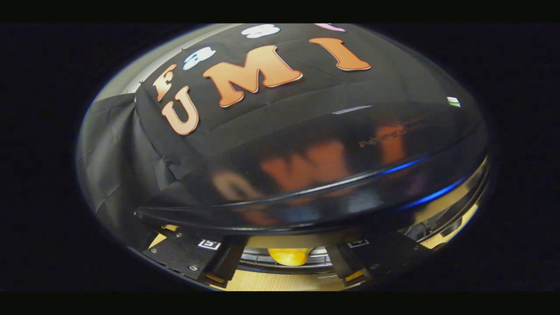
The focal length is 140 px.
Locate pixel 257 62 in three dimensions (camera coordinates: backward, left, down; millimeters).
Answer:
(-418, 106, -442)

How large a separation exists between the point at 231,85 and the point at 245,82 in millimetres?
63

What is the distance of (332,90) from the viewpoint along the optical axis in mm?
452

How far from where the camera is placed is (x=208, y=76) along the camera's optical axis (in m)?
0.46

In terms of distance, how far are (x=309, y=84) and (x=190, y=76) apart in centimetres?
58.0

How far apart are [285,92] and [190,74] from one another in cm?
51.3

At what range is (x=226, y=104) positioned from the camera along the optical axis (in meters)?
0.53

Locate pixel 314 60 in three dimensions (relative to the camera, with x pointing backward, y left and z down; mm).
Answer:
(-394, -117, -437)

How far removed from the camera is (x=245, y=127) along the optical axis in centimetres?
57.8

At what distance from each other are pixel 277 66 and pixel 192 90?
0.43 meters

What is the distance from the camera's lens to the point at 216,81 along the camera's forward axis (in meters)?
0.47

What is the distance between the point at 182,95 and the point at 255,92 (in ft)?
1.38

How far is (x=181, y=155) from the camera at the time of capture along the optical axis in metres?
0.72

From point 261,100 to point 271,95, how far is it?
0.147ft

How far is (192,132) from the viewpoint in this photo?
2.053ft

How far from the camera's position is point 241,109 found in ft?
1.76

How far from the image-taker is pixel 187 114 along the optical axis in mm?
571

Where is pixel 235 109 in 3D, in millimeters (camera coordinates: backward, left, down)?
(-539, 209, -249)
